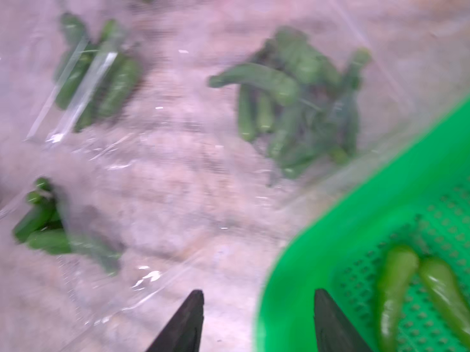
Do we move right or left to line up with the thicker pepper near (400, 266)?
Right
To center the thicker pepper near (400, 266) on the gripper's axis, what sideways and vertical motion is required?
10.5 cm right; 3.5 cm down
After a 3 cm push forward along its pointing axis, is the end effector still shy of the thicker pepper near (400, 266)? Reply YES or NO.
YES
